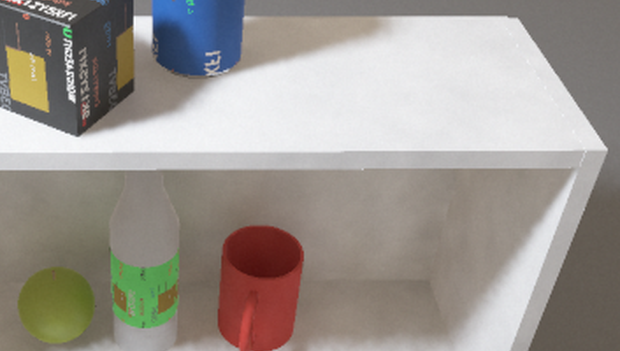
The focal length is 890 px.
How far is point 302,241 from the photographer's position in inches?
34.38

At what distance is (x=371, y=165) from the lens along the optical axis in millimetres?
595

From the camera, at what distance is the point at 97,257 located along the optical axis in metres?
0.85

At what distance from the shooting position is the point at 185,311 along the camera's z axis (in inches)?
33.58

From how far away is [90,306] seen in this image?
2.580ft

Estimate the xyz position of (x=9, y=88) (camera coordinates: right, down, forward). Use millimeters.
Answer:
(-198, -58, 567)

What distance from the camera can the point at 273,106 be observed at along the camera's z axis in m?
0.62

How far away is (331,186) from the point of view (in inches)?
32.89

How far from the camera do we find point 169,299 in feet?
2.53

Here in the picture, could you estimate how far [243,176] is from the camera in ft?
2.67

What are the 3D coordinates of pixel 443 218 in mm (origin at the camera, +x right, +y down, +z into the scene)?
(125, 41, 880)
